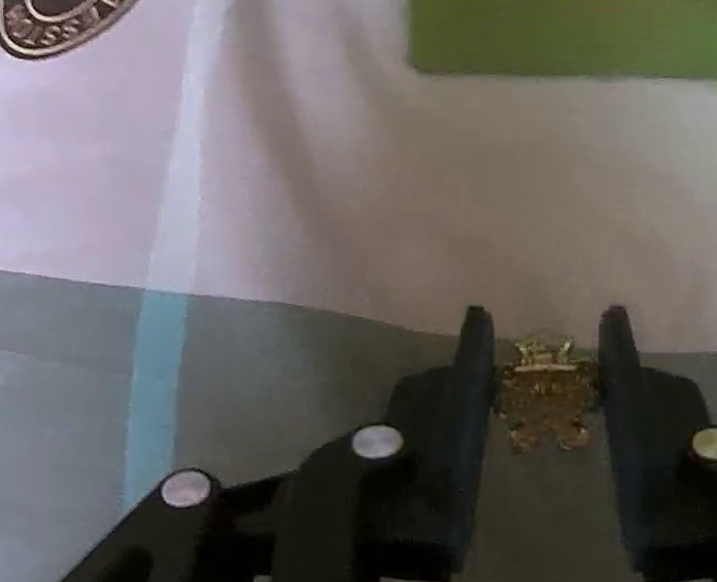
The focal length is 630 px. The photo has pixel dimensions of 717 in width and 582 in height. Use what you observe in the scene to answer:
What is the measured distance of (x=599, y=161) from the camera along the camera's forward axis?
15.8 cm

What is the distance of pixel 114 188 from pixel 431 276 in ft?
0.324

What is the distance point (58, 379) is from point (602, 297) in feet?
0.508

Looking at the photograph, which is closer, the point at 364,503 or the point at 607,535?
the point at 364,503

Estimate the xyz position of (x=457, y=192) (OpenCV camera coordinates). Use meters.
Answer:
(0.026, -0.026, 0.163)

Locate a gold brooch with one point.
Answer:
(542,400)

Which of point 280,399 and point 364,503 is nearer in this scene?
point 364,503

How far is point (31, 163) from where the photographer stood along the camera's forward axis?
0.188 m

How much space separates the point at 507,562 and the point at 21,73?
0.216m

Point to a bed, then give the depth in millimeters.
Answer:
[298,150], 172 millimeters

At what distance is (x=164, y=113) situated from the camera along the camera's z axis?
7.17 inches

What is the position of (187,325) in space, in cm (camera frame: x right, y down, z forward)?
(-4.7, 1.1, 16.8)

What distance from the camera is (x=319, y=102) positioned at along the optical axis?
0.175m

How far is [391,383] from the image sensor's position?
0.156m

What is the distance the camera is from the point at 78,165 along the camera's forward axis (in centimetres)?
18.4

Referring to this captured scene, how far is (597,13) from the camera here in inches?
5.26

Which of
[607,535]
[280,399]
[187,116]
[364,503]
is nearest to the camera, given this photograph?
[364,503]

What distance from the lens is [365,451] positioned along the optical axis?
8.3 centimetres

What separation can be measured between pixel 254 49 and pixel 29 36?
9.8cm
